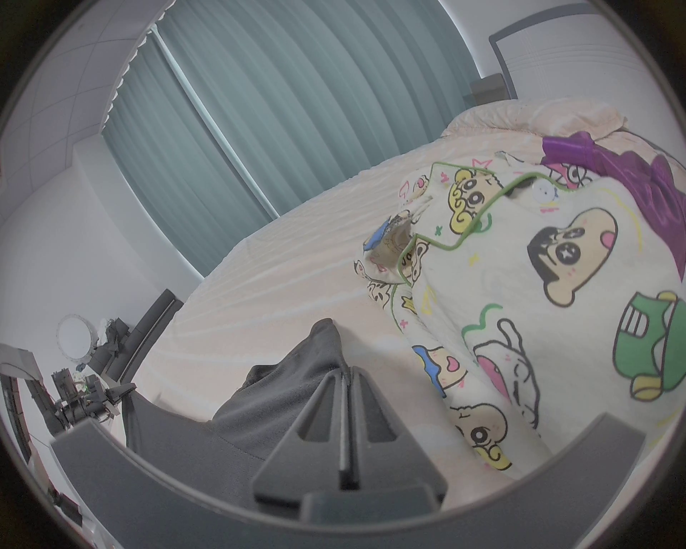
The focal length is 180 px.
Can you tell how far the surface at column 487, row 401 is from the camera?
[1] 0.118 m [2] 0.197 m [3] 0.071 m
3
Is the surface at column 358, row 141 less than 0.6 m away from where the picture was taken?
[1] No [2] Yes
1
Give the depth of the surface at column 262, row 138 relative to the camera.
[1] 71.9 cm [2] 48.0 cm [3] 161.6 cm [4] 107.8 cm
4
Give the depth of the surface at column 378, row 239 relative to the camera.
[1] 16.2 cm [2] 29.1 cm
1
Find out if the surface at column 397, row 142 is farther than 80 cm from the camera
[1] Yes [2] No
1
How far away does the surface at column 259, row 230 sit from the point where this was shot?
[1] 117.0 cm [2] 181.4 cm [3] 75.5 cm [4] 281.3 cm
1
